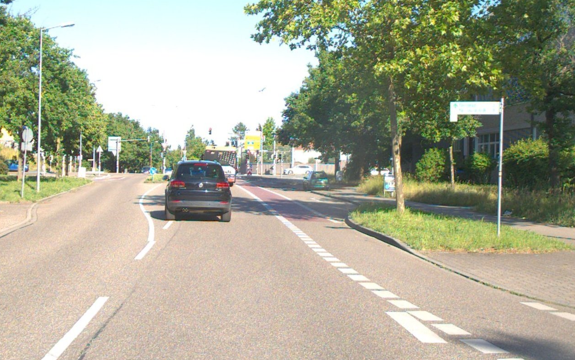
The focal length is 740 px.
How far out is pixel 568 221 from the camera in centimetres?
2116

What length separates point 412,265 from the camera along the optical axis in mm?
12603

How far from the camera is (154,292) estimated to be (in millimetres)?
9075

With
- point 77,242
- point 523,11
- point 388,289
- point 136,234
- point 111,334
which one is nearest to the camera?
point 111,334

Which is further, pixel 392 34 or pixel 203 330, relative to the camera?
pixel 392 34

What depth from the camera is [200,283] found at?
9.81 metres

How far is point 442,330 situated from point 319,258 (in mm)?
5668

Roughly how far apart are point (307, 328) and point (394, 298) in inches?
91.3

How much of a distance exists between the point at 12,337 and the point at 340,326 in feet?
10.5

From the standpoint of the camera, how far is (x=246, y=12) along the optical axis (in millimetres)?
19544

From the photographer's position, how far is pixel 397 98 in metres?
24.5

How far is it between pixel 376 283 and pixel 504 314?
2.32 metres

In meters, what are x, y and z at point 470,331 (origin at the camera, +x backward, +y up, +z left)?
(-7.50, -1.44, -1.83)

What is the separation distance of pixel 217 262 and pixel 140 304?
3756 mm

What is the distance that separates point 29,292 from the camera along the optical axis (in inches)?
352

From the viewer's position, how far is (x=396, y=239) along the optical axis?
52.7ft

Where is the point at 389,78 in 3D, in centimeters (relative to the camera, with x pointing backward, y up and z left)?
(-2106, 275, -288)

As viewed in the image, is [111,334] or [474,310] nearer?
[111,334]

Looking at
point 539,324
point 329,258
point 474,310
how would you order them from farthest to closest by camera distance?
point 329,258 → point 474,310 → point 539,324

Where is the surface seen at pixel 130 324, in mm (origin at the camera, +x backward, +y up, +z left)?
(-7229, -1361, 1555)

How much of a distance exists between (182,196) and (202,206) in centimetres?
60

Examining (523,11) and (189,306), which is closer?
(189,306)

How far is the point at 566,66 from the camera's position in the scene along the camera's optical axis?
84.9ft
